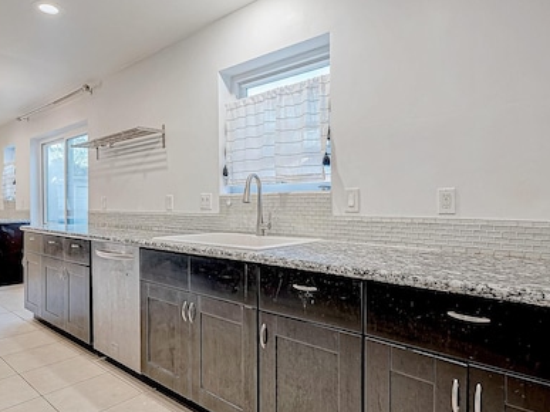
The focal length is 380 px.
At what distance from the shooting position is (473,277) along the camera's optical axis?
1150mm

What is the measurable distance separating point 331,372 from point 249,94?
2.03 meters

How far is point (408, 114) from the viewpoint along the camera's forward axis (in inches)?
74.2

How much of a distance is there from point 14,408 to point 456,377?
6.93 feet

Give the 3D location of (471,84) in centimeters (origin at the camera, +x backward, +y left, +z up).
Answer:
(-171, -83, 52)

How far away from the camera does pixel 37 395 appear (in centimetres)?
206

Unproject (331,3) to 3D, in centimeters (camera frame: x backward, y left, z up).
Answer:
(-215, -31, 112)

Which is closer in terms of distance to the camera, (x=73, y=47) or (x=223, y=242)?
(x=223, y=242)

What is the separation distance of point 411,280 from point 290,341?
568 mm

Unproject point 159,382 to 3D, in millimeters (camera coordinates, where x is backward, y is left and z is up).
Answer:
(-2092, 644, -978)

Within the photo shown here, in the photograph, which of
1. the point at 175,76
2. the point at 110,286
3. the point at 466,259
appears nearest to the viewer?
the point at 466,259

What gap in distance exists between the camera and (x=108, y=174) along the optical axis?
3776 millimetres

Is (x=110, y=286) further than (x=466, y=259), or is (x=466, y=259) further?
(x=110, y=286)

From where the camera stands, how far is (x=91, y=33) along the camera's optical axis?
9.33 feet

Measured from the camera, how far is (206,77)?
280 cm

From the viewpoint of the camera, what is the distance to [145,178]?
333 centimetres

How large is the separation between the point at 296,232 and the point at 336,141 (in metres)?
0.59

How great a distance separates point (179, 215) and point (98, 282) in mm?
781

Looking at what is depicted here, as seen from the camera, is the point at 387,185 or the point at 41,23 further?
the point at 41,23

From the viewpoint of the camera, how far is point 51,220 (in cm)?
531

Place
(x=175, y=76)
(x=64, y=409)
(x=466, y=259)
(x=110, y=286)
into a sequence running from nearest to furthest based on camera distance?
(x=466, y=259) → (x=64, y=409) → (x=110, y=286) → (x=175, y=76)

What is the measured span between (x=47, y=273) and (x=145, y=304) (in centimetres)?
149

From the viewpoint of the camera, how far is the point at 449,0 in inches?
69.8
